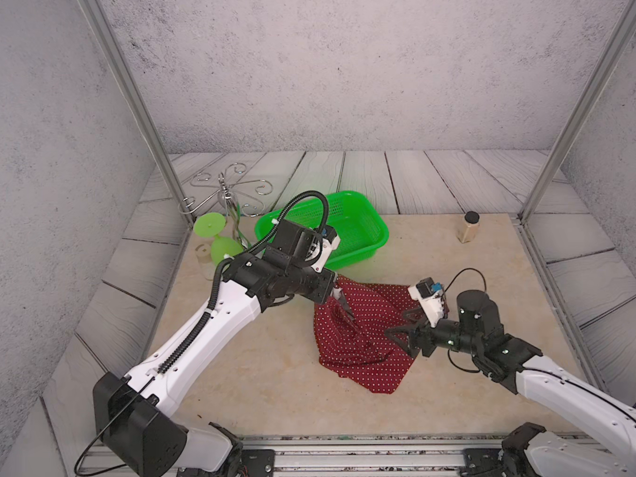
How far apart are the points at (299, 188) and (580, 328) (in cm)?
94.0
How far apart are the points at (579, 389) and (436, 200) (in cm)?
80.4
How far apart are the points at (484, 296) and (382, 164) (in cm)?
60.5
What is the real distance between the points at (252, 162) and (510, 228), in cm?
88.6
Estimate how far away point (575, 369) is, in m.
0.891
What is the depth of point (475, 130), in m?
1.034
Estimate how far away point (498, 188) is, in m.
1.187
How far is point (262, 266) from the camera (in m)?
0.554
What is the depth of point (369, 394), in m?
0.848
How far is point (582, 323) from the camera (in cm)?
99.6
